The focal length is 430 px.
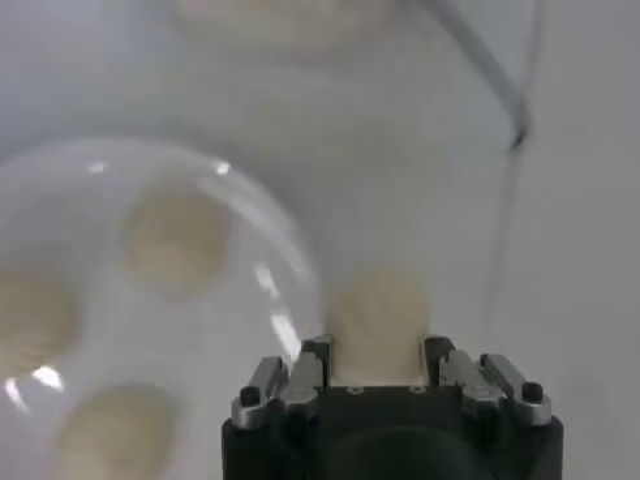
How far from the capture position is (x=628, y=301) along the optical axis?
1.744 ft

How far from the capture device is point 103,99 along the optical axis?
40.3cm

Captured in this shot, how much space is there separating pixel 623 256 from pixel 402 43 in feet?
1.277

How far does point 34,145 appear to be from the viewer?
0.386m

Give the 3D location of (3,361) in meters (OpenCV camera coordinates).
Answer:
(-0.256, 0.099, 0.371)

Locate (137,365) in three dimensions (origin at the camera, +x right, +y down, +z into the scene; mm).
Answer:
(-163, 113, 403)

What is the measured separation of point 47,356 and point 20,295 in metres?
0.056

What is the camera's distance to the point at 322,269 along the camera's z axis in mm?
461

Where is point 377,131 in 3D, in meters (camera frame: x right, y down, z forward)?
(0.066, -0.123, 0.486)

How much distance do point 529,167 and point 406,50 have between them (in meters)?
0.204

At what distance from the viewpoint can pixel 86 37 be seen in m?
0.400

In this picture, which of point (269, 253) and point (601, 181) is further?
point (601, 181)

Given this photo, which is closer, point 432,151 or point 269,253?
point 269,253

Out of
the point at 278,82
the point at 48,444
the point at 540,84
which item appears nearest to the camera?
the point at 48,444

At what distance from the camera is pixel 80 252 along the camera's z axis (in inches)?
15.35

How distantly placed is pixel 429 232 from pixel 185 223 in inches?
10.59

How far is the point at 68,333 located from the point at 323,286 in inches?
9.19

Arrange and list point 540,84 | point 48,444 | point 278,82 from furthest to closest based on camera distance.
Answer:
point 540,84
point 278,82
point 48,444

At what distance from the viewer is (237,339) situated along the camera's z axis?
0.427 metres

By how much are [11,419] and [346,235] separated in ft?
1.094

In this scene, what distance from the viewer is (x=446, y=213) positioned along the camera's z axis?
1.673ft

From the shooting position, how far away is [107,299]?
39.6 centimetres

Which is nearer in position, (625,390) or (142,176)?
(142,176)
